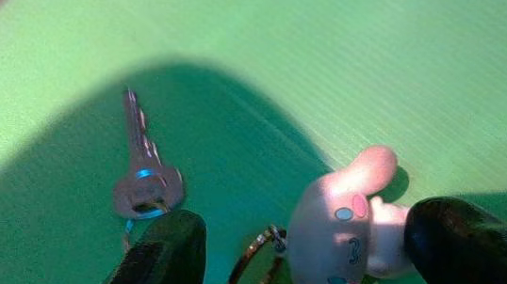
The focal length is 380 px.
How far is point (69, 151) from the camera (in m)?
0.15
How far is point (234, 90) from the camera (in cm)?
14.2
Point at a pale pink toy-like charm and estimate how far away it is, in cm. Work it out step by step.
Position in the image: (344, 236)
Edges: (287, 245), (402, 241)
Apparent span = √((402 - 287)² + (245 - 241)²) = 115 px
Actual span ≈ 3.1 cm
Distance from the camera = focal length × actual span / apparent span = 380 × 3.1 / 115 = 10.2 cm
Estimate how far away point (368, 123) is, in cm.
12.9
